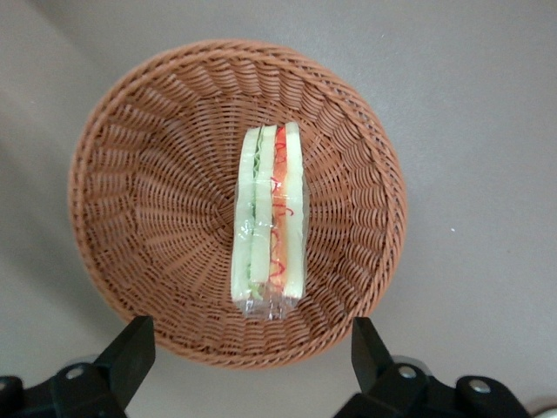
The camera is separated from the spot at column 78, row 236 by 0.304 metres.
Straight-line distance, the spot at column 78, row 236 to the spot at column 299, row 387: 0.289 metres.
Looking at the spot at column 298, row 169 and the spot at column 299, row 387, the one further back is the spot at column 299, row 387.
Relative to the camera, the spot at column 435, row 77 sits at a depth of 0.299 metres.
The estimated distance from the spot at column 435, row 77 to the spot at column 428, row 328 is 0.256 metres.
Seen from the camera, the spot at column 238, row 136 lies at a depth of 0.309 metres.
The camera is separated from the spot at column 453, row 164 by 0.318 metres.
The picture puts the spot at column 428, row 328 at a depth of 0.364 metres.
